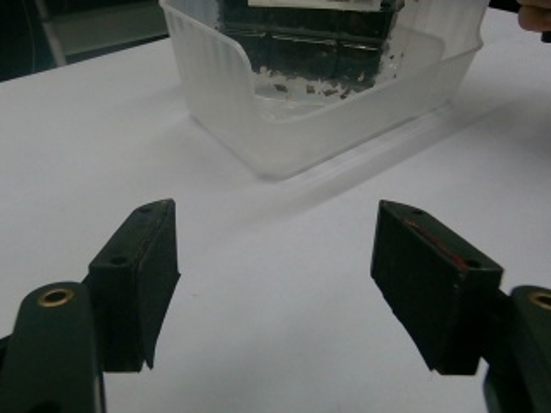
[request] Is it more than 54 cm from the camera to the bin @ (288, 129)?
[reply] No.
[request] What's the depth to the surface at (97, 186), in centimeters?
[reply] 25 cm.
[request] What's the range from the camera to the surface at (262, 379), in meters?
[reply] 0.16 m.
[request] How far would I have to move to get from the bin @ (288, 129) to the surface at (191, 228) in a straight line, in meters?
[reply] 0.08 m.
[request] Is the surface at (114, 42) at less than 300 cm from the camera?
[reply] Yes.
